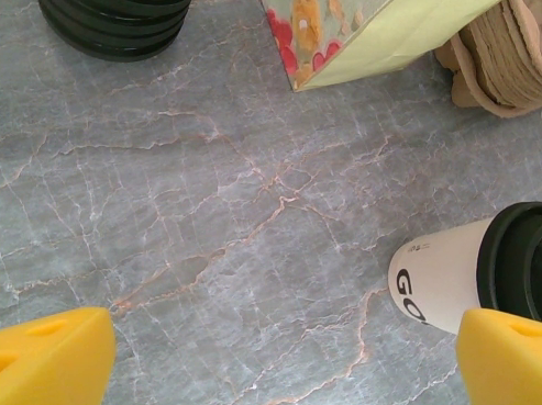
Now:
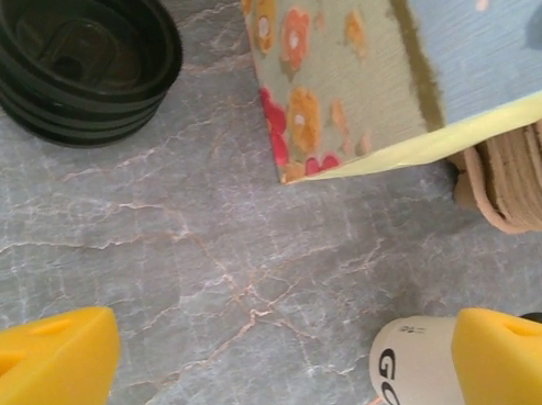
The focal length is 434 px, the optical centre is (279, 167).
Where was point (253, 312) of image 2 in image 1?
[282, 198]
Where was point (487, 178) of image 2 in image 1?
[476, 67]
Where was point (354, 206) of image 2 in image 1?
[361, 109]
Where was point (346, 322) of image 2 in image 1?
[365, 206]
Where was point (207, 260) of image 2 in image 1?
[237, 156]
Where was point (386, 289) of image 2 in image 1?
[398, 178]
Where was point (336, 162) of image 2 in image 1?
[338, 46]
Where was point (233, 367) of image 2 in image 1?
[270, 244]
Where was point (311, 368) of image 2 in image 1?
[338, 245]
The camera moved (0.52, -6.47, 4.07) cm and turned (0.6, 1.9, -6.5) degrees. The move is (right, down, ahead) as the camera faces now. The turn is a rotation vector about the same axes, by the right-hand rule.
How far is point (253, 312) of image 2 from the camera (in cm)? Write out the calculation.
Match in image 1: (282, 198)
Lens distortion: small
Without the rotation = (282, 198) rotated by (-0.6, -1.9, 6.5) degrees = (264, 202)
Disparity in y = 202 - 312 = -110 px
Pixels from centre = 202 - 167 = 35 px
Depth = (focal length · move down - pixels from centre · move ahead) / disparity = (434 · (-6.47) - 35 · 4.07) / (-110) = (-2807.98 - 142.45) / (-110) = -2950.43 / (-110) = 26.8 cm
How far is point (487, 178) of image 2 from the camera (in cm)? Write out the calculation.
Match in image 1: (476, 67)
Lens distortion: small
Without the rotation = (476, 67) rotated by (-0.6, -1.9, 6.5) degrees = (468, 95)
Disparity in y = 95 - 178 = -83 px
Pixels from centre = 95 - 167 = -72 px
Depth = (focal length · move down - pixels from centre · move ahead) / disparity = (434 · (-6.47) - (-72) · 4.07) / (-83) = (-2807.98 - (-293.04)) / (-83) = -2514.94 / (-83) = 30.3 cm
